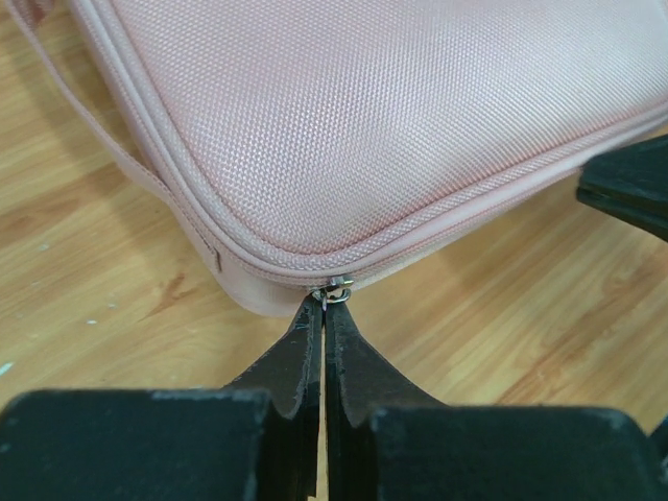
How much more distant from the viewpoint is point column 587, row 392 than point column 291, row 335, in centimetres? roughly 13.8 centimeters
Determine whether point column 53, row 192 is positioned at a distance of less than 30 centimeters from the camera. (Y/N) Y
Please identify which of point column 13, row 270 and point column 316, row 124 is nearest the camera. point column 316, row 124
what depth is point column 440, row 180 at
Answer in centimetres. roughly 14.7 centimeters
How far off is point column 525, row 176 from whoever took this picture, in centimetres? roughly 15.4 centimeters
